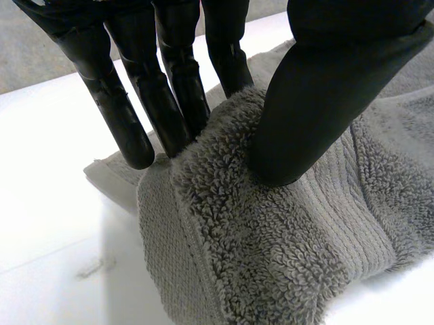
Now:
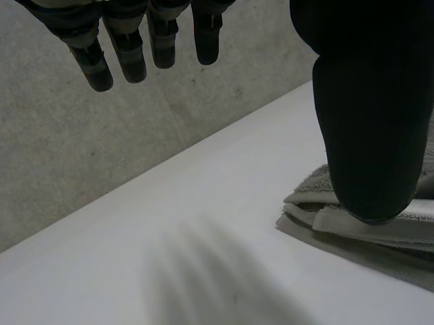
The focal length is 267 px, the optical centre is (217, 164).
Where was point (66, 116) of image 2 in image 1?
out of view
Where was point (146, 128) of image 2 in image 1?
out of view
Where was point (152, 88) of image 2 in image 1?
out of view
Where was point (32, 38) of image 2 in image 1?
out of view
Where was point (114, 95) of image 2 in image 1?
out of view
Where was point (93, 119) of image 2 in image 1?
out of view
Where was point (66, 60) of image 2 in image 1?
out of view
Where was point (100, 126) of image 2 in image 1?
out of view
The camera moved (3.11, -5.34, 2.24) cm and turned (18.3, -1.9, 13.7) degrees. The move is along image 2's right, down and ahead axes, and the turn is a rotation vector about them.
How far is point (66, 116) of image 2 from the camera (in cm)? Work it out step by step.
In image 1: out of view, so can't triangulate
Depth ≈ 59.1 cm
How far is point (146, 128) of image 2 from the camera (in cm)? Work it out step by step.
In image 1: out of view, so can't triangulate
Depth ≈ 67.1 cm
